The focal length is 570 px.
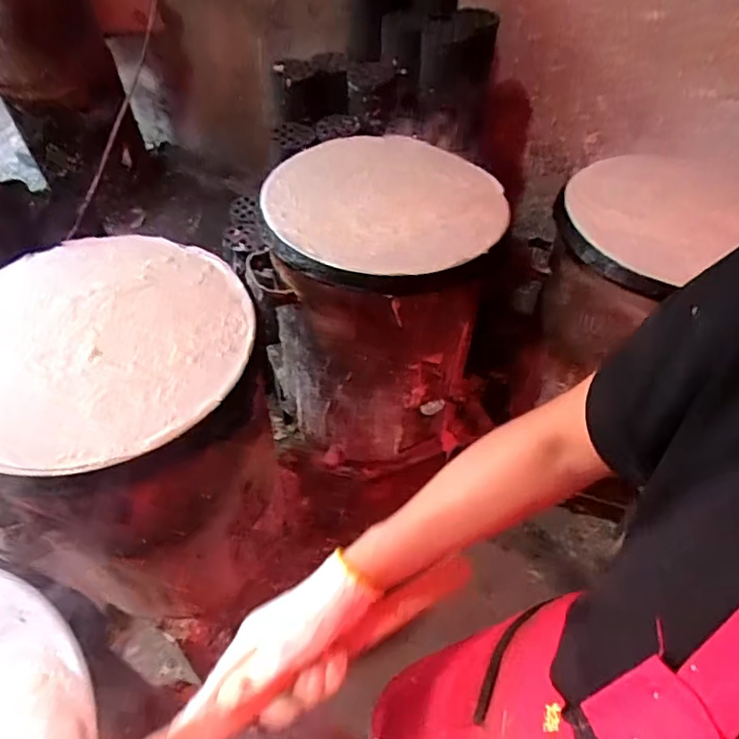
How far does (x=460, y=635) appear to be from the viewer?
125.2 centimetres

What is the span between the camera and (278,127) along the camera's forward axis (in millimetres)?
1342

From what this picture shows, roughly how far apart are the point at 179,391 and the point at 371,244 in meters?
0.345

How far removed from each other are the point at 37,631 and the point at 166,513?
0.252 metres

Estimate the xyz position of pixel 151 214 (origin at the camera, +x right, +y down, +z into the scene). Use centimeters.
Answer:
(-85.4, -60.6, 222.8)

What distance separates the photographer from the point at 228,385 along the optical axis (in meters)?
0.635

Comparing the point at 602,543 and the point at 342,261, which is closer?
the point at 342,261

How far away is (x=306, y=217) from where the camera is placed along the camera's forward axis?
2.741 feet

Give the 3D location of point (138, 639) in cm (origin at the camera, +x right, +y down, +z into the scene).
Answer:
(-49.2, 57.6, 121.6)

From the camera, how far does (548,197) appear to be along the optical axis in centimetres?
176.8

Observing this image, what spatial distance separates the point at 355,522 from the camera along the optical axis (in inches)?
56.22

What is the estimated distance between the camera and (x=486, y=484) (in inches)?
17.53

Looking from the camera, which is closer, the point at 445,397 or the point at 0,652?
the point at 0,652

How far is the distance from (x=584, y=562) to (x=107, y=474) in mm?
1124

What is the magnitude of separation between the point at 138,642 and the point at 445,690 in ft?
3.027

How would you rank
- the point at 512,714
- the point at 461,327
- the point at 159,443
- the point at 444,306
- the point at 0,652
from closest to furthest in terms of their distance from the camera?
the point at 512,714
the point at 0,652
the point at 159,443
the point at 444,306
the point at 461,327

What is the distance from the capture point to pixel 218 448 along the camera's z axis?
688mm

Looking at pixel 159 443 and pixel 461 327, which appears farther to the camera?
pixel 461 327

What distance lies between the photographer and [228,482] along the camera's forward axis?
0.754 metres

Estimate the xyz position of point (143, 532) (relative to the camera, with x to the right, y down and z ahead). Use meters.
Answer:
(-0.289, 0.208, 0.727)

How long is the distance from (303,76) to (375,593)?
1.314 metres

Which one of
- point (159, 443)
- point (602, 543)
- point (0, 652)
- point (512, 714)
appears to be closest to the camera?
point (512, 714)

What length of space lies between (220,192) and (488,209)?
1.688 meters
